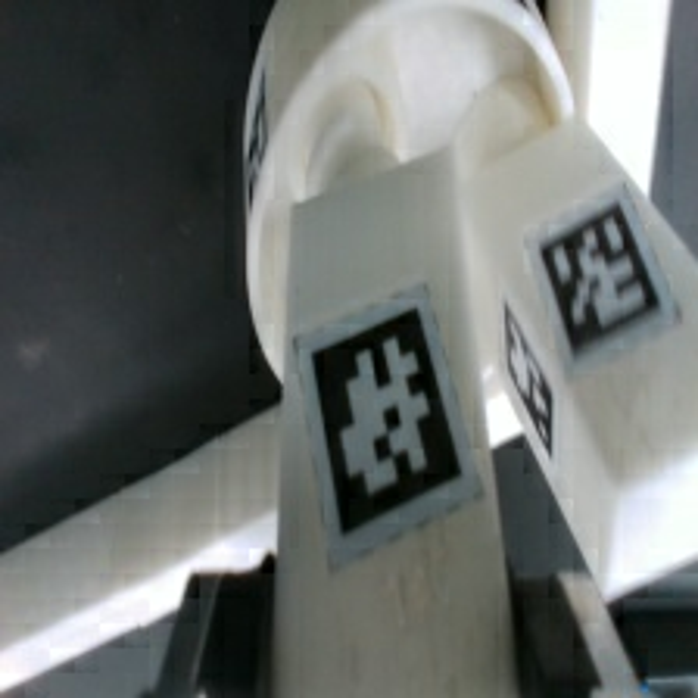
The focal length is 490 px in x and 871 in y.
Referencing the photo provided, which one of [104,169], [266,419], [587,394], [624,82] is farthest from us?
[266,419]

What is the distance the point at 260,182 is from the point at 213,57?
55 millimetres

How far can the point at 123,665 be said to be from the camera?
1.034 ft

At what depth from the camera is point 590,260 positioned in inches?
4.75

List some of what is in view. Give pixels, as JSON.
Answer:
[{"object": "round white seat", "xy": [375, 110]}]

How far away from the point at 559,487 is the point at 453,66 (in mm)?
75

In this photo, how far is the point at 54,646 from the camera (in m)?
0.225

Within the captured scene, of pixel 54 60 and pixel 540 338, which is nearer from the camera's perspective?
pixel 540 338

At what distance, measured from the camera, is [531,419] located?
0.139 metres

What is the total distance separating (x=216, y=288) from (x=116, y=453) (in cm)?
7.5

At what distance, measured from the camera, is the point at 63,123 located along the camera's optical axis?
14.9 centimetres

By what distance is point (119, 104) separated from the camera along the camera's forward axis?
149mm

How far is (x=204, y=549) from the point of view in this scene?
0.208 meters

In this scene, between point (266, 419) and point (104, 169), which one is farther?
point (266, 419)

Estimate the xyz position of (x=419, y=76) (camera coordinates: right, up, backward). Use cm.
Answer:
(2.0, 4.5, -14.9)

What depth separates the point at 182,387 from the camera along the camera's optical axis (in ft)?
0.684

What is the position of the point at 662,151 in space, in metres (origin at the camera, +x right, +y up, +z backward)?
(0.119, 0.042, -0.190)
